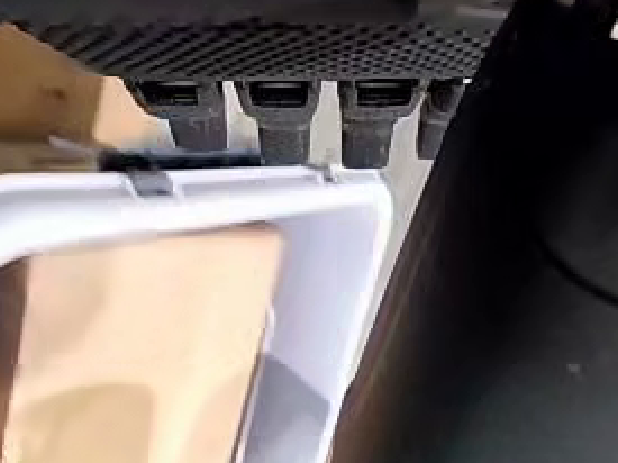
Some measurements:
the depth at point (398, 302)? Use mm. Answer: It's roughly 76 mm from the lens.
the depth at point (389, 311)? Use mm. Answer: It's roughly 78 mm from the lens.
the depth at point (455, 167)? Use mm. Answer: It's roughly 66 mm from the lens.
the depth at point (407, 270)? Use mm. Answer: It's roughly 74 mm from the lens.
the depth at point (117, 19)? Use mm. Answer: It's roughly 68 mm from the lens.
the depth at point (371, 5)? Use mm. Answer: It's roughly 60 mm from the lens.
